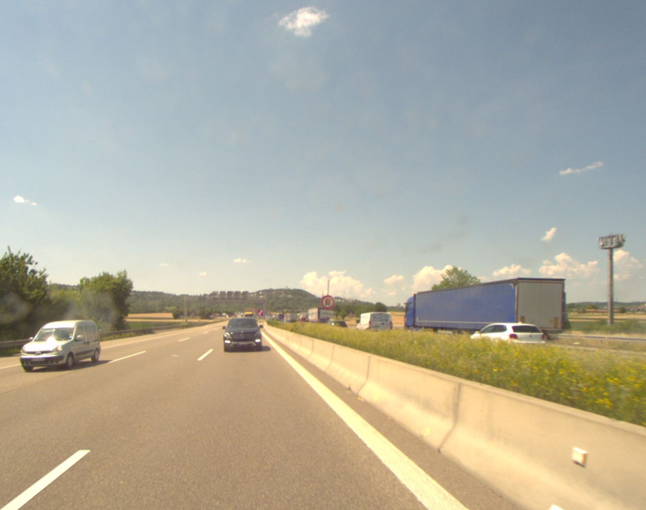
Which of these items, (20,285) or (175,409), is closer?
(175,409)

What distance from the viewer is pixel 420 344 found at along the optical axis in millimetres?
9342

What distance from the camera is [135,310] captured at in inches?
2261

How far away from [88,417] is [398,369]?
18.5 feet

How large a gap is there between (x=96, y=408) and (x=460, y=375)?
6425 millimetres

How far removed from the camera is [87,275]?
2359 inches

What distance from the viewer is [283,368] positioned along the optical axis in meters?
13.5

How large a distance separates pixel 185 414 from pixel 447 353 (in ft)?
15.6

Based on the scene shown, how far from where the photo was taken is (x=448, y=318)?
105 feet

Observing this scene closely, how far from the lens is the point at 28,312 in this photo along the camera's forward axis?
28.0 metres

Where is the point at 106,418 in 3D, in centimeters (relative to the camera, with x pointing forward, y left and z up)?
(652, 382, -284)

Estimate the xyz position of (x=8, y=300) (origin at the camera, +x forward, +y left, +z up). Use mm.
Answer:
(27470, 23405, -3151)

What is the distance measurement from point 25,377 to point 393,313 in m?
29.3

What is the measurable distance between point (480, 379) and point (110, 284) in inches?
2017

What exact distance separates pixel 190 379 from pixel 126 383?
5.78 ft

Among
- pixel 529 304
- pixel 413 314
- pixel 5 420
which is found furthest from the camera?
pixel 413 314

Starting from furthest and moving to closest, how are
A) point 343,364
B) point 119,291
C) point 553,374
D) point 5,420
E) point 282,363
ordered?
point 119,291
point 282,363
point 343,364
point 5,420
point 553,374

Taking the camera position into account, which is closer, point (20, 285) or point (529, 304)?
point (529, 304)

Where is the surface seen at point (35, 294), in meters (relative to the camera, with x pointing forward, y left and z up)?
(28.69, 22.02, -2.83)

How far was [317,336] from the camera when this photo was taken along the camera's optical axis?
17.4m

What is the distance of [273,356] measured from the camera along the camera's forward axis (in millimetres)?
18000

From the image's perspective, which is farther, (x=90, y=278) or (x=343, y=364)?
(x=90, y=278)

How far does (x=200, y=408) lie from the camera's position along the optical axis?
7383mm
